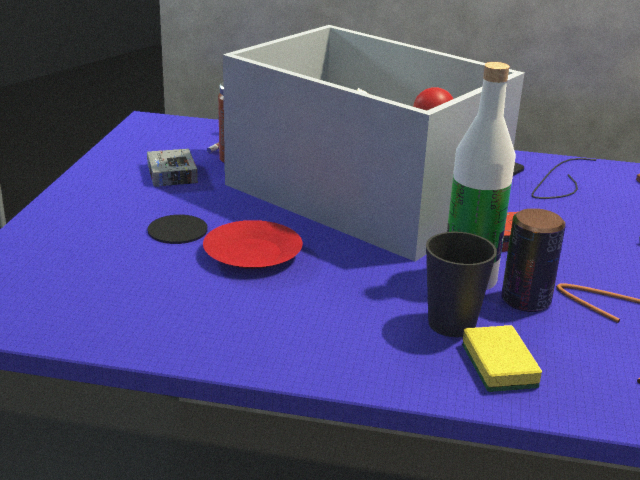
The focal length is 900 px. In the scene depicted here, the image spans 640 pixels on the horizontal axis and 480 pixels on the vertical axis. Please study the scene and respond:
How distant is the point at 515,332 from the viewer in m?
1.08

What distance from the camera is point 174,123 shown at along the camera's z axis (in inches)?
68.12

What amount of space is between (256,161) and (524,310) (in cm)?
49.4

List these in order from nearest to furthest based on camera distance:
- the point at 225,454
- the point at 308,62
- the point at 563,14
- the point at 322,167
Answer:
the point at 322,167
the point at 308,62
the point at 563,14
the point at 225,454

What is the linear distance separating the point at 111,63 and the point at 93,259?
3915 mm

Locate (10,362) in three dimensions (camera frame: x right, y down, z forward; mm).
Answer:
(-365, 145, 1061)

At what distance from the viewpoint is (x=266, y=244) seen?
4.269ft

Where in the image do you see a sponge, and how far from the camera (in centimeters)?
(501, 358), 103.4 centimeters

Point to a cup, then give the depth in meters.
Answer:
(457,280), 1.064 meters

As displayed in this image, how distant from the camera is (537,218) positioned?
1.14 m

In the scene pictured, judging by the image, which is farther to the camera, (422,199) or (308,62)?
(308,62)

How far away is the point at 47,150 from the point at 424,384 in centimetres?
313.3

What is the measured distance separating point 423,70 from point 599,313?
0.51m

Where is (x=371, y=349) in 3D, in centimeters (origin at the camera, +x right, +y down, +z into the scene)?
(6.2, 13.2, 108.3)

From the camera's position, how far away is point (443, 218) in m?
1.30

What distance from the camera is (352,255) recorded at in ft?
4.23

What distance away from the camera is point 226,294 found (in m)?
1.18

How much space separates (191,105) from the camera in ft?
6.48

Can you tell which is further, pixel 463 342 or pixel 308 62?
pixel 308 62
